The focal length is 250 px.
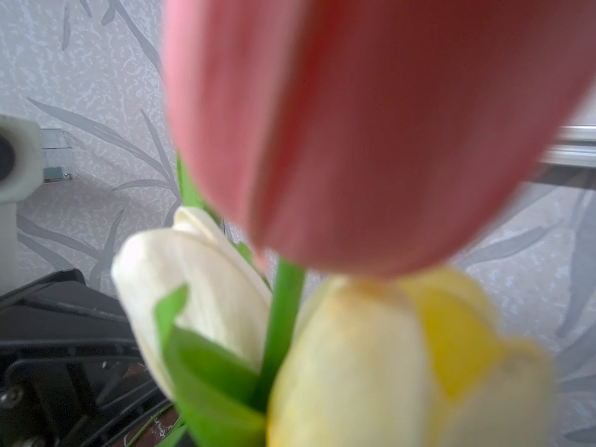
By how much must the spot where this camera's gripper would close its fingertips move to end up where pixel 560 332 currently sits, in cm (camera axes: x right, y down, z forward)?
(28.7, 5.7, 20.2)

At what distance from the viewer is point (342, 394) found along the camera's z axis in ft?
0.18

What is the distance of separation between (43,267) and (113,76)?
40.8 cm

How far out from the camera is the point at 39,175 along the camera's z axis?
0.312 ft

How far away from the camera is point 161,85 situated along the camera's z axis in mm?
562

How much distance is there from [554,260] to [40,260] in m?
0.82

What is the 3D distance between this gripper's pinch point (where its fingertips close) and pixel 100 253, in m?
0.65

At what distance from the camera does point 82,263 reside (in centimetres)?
53.1

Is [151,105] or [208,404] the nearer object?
[208,404]

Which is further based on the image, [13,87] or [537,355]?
[13,87]

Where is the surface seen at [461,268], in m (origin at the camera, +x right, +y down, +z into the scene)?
(0.207, 0.054, 0.344)

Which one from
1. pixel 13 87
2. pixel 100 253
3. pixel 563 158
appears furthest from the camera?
pixel 100 253

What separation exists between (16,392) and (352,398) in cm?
11.2

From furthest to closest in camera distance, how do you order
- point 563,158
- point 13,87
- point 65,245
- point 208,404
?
point 65,245
point 13,87
point 563,158
point 208,404

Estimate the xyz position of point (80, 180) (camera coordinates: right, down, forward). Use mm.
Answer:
(-467, -87, 495)

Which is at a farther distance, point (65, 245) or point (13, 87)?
point (65, 245)

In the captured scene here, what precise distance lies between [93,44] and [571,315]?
2.690 ft

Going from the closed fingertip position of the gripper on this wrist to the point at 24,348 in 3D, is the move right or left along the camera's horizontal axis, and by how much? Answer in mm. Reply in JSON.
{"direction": "left", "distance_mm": 81}

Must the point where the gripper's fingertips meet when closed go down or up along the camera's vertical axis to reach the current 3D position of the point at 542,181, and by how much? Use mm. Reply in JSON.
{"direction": "up", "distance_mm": 90}

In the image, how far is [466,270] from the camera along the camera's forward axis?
34.1 cm

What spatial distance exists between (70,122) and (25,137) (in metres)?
0.54

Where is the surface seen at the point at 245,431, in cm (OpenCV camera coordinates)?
(-1.3, 4.7, 5.9)

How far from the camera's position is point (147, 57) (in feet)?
1.74

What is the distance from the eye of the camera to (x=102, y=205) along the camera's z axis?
1.751 feet

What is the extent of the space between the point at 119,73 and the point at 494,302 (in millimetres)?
749

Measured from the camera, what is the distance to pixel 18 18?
384 mm

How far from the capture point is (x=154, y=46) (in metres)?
0.54
